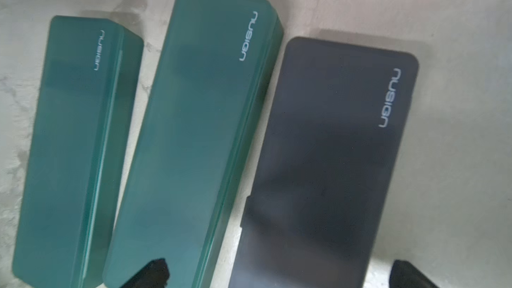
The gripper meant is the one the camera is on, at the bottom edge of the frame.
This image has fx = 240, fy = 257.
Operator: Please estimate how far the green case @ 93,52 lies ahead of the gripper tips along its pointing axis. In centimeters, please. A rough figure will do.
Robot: approx. 12 centimeters
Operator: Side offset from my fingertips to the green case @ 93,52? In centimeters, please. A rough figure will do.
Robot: 14 centimeters to the left
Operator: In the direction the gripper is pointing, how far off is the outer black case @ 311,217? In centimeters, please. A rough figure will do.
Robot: approx. 3 centimeters
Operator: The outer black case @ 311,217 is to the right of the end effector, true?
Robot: yes
